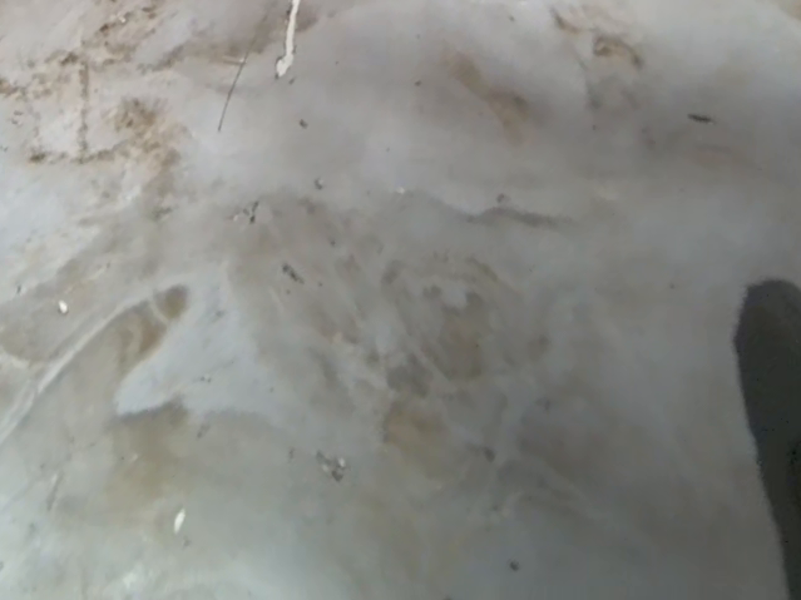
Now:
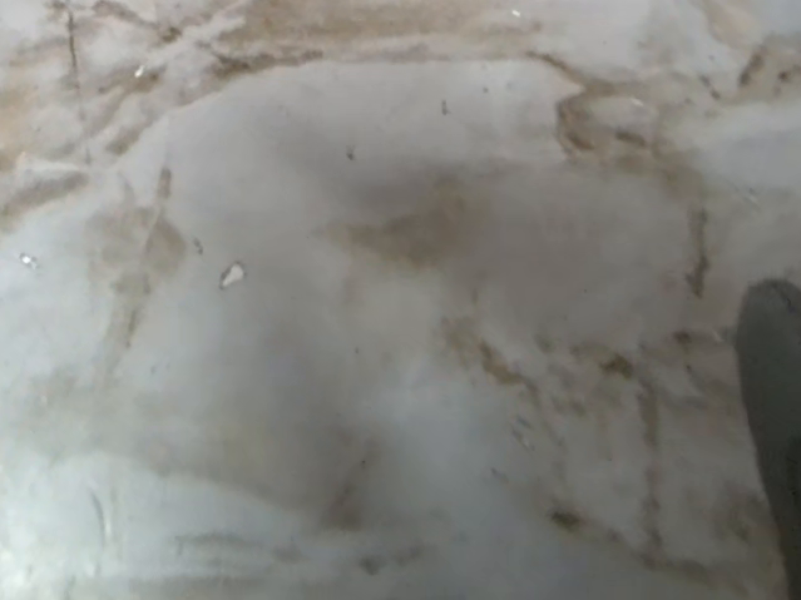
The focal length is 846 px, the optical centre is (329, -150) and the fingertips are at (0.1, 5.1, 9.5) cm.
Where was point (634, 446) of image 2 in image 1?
[76, 100]
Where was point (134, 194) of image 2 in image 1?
out of view
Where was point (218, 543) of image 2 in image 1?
out of view
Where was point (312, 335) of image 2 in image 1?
out of view
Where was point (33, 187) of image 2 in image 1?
out of view
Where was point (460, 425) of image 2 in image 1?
out of view
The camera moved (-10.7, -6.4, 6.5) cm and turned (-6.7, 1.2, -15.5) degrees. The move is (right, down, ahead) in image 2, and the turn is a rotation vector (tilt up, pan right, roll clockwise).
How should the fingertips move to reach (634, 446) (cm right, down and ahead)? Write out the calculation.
Same point in image 1: (76, 100)
Lens distortion: small
Without the rotation = (76, 100) rotated by (6.7, -1.2, 15.5) degrees = (19, -79)
Shift in x = 19 - 634 = -615 px
Pixels from centre = 19 - 329 = -310 px
Depth = (focal length * move right - pixels from centre * move ahead) / shift = (846 * (-10.7) - (-310) * 6.5) / (-615) = (-9052.2 - (-2015)) / (-615) = -7037.2 / (-615) = 11.4 cm
Right of the camera ≈ 4.1 cm
Down from the camera ≈ 7.5 cm
Offset = (right, down, depth) - fingertips = (4.1, 7.5, 11.4) - (0.1, 5.1, 9.5) = (4.0, 2.4, 1.9) cm
Would closing now pinch that exact spot? no
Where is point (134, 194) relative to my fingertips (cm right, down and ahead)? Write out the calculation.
Same point in image 1: out of view, so can't triangulate
Depth ≈ 14.4 cm
Right of the camera ≈ -3.3 cm
Down from the camera ≈ 5.5 cm
Offset = (right, down, depth) - fingertips = (-3.3, 5.5, 14.4) - (0.1, 5.1, 9.5) = (-3.4, 0.4, 4.9) cm
Would closing now pinch that exact spot? no
